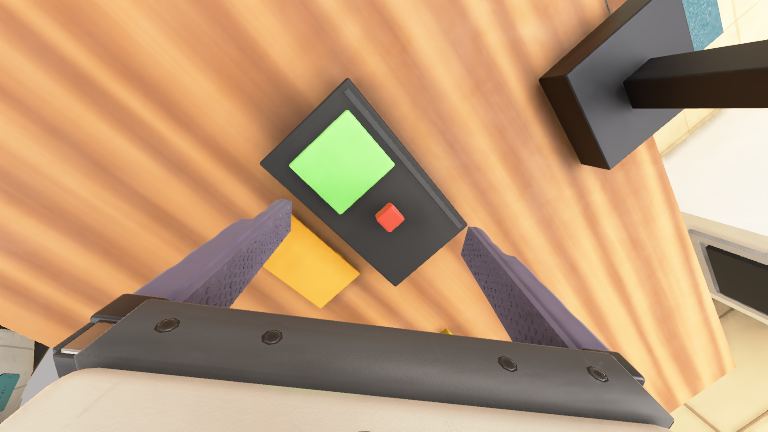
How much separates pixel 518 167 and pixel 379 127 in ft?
0.552

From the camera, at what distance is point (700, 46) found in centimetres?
112.2

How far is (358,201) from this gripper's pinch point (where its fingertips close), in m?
0.034

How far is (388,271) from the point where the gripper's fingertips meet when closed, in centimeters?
6.5

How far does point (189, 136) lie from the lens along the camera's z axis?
22.9 cm

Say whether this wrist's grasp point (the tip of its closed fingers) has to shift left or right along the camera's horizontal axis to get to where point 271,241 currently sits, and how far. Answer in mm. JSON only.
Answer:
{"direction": "left", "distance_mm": 64}

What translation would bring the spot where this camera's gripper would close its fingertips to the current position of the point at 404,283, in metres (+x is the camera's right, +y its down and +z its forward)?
(0.027, 0.067, 0.111)

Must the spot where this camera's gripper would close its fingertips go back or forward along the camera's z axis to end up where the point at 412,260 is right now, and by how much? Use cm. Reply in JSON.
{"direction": "forward", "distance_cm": 5.0}

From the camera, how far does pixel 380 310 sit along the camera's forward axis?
0.326 meters

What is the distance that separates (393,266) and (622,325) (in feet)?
1.316

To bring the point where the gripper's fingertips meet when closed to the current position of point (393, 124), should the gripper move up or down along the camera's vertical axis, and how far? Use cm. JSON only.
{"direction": "up", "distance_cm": 9.3}

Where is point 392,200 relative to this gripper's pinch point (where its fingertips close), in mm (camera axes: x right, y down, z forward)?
(10, -22, 26)

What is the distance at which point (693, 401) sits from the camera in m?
1.185

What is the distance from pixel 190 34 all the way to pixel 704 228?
1.588 metres

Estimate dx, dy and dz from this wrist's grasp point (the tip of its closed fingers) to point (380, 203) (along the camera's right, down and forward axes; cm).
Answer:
(0.0, -2.0, 2.5)

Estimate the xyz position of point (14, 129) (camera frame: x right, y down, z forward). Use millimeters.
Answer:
(-272, -64, 206)

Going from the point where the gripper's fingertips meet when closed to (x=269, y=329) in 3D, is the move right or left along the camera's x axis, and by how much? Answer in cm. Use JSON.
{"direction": "left", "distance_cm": 2.5}

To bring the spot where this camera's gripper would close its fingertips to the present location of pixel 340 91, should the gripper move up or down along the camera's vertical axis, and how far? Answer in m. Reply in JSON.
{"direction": "up", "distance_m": 0.097}

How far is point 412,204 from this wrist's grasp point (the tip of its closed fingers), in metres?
0.045

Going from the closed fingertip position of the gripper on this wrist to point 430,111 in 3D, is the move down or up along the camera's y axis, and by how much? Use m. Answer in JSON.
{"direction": "up", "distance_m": 0.105}
